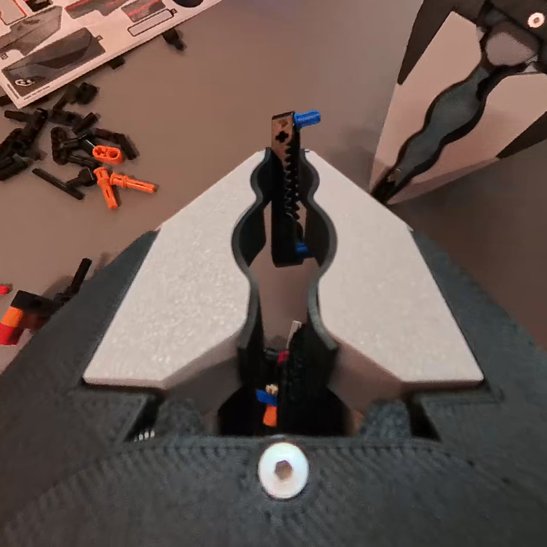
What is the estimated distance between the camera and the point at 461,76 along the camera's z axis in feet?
0.57

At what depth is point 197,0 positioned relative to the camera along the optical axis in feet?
0.80

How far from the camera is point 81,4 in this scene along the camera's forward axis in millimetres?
236

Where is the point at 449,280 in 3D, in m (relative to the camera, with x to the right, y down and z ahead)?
(0.036, 0.001, 0.082)

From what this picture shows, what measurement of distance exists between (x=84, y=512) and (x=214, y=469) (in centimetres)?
1.5

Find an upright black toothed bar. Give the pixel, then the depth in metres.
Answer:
(287, 193), 0.134 metres

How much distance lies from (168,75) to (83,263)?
12.7 cm

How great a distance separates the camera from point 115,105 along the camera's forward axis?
0.23 metres

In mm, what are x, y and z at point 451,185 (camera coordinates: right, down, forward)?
(112, -57, 240)

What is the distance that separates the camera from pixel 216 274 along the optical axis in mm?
84

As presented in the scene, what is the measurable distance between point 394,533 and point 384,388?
0.069 ft

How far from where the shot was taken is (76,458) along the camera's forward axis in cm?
6.1

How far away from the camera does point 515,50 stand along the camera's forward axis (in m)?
0.17

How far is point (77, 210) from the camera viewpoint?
224 millimetres
